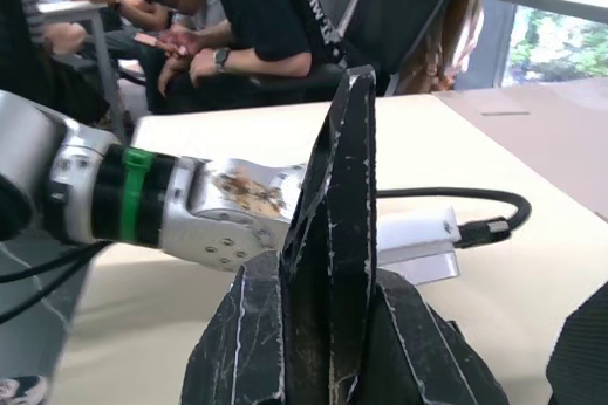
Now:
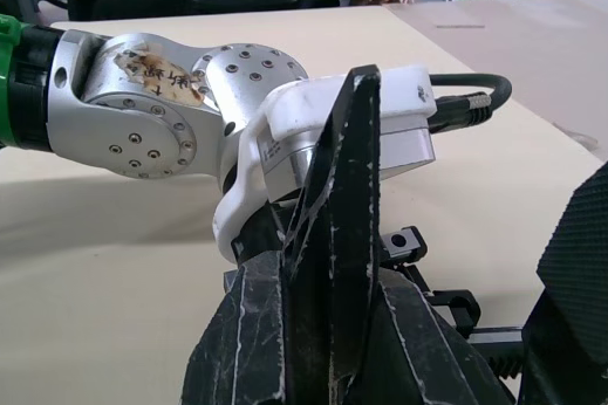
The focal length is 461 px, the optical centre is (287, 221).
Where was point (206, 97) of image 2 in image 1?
[283, 209]
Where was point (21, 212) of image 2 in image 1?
[122, 290]
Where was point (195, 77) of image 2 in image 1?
[273, 193]
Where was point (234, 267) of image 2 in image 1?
hidden
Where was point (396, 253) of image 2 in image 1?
hidden
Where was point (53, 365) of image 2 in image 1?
out of view
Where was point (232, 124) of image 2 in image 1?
hidden
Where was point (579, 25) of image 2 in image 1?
out of view
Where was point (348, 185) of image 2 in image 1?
on the gripper
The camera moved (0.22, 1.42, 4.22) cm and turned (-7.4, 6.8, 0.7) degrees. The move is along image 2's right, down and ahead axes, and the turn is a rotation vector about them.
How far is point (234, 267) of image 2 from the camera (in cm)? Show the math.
Same point in image 1: hidden, so can't triangulate
Depth by eye ≈ 22.0 cm
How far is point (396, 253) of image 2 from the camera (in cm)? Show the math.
Same point in image 1: hidden, so can't triangulate
Depth by eye ≈ 15.4 cm
